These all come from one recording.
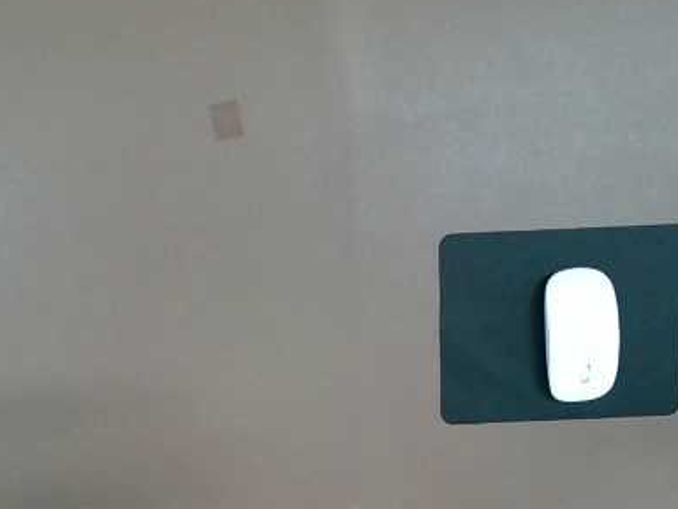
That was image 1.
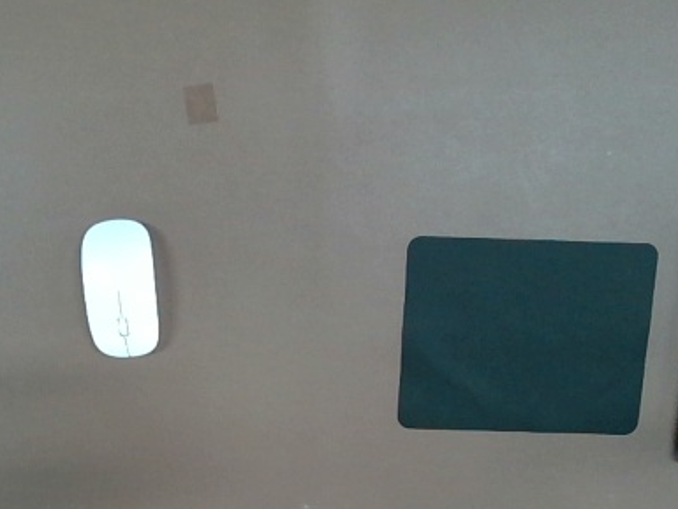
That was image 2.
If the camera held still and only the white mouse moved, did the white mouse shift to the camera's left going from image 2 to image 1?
no
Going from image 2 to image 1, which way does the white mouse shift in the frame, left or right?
right
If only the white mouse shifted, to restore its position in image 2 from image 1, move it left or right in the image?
left
